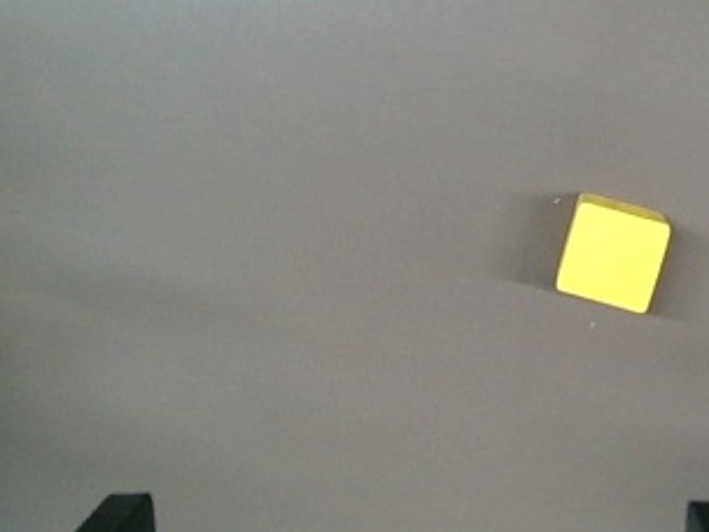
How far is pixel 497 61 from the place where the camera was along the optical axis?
505 millimetres

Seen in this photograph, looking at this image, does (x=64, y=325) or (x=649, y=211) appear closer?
(x=649, y=211)

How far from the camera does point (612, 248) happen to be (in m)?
0.462

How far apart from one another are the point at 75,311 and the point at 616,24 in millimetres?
377

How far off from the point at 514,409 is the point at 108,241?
27.1 cm

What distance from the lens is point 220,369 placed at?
58.5 cm

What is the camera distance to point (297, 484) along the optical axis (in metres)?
0.586

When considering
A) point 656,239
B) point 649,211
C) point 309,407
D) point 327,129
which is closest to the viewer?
point 656,239

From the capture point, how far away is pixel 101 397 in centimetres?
60.9

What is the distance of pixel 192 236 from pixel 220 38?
0.399 ft

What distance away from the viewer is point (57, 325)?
1.993 feet

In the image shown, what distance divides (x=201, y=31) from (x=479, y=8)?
0.167 metres

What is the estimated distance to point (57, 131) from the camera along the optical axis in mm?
582

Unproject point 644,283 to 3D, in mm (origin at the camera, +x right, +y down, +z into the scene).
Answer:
(152, 10, 461)

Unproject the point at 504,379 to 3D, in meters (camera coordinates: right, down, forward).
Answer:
(0.091, 0.067, 0.540)

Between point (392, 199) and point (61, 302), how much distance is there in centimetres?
22.4

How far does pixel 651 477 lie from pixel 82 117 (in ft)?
1.338

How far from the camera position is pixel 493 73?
1.664 feet

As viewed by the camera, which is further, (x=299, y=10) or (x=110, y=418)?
(x=110, y=418)

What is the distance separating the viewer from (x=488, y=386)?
0.543 m

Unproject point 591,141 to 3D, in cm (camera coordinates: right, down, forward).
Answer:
(13.5, -7.1, 50.0)

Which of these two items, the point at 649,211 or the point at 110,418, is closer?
the point at 649,211

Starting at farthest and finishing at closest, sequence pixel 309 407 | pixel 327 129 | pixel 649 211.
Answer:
1. pixel 309 407
2. pixel 327 129
3. pixel 649 211
